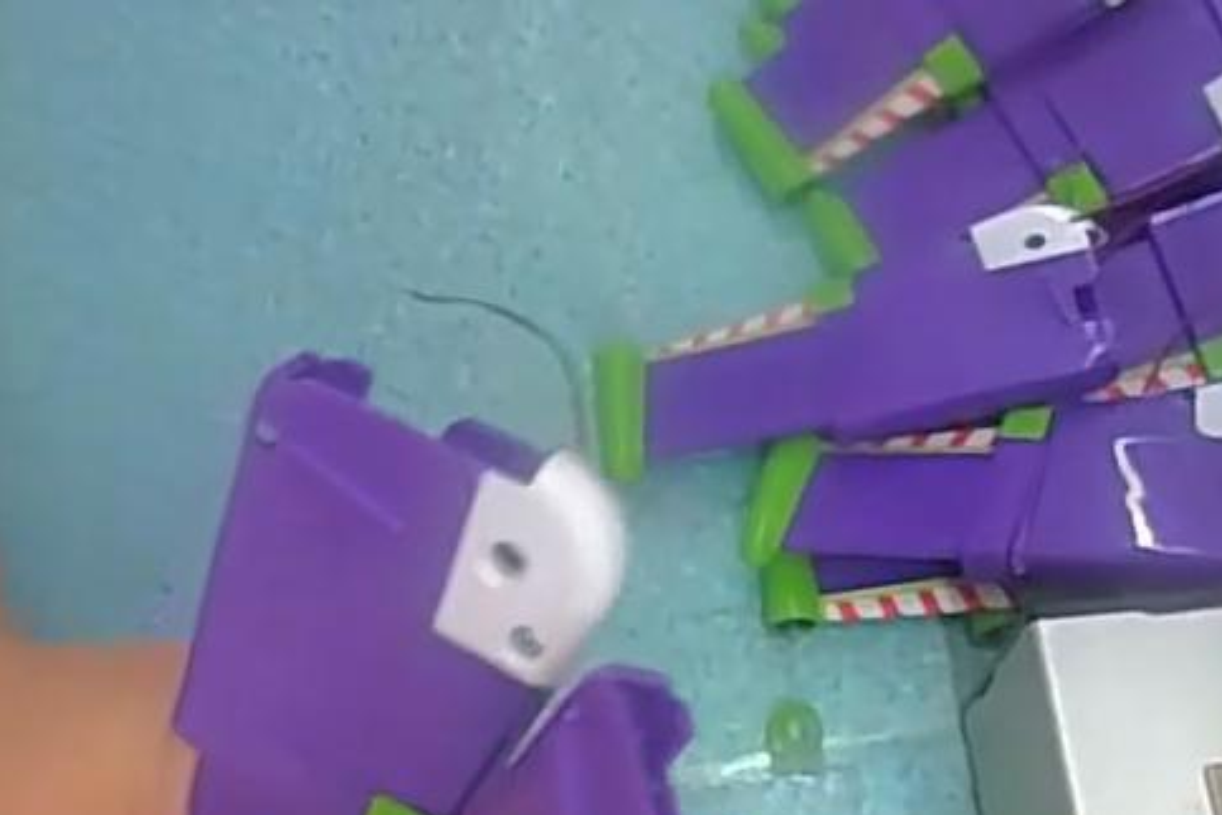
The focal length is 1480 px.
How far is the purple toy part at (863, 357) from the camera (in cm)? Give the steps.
Endpoints: (597, 429), (1093, 286)
Actual size ~ 12.0 cm
Apparent size = sqrt((1093 - 597)**2 + (429 - 286)**2) = 516 px
Distance = focal length * actual size / apparent size = 1480 * 12.0 / 516 = 34.4 cm
